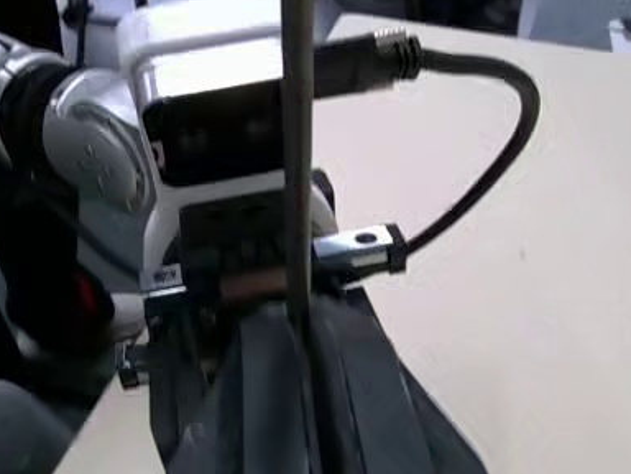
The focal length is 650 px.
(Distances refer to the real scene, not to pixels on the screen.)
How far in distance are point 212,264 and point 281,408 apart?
102mm

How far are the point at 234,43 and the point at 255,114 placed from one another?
0.02 meters

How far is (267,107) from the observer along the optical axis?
149 mm

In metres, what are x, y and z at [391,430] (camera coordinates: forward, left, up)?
(0.067, -0.008, -0.020)

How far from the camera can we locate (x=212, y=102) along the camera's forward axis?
14.3 cm

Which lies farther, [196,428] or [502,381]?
[502,381]

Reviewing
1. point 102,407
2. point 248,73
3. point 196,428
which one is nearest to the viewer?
point 196,428

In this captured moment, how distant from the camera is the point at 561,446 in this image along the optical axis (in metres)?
0.32

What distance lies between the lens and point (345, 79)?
6.18 inches

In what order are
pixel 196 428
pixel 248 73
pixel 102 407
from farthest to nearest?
1. pixel 102 407
2. pixel 248 73
3. pixel 196 428

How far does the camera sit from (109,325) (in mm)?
1071

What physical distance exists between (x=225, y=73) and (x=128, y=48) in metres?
0.02

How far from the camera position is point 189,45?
5.66 inches

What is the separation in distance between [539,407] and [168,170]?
0.820 ft

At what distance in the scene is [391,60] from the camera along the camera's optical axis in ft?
0.52

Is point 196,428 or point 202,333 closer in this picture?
point 196,428

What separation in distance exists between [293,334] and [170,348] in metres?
0.09

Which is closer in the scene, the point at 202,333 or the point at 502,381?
the point at 202,333

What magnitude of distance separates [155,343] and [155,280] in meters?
0.02

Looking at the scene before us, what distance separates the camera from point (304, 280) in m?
0.09

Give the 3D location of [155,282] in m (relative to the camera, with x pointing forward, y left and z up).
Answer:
(0.168, 0.043, -0.012)

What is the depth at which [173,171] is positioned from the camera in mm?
159

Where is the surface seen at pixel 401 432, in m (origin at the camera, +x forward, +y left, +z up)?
(0.067, -0.009, -0.020)
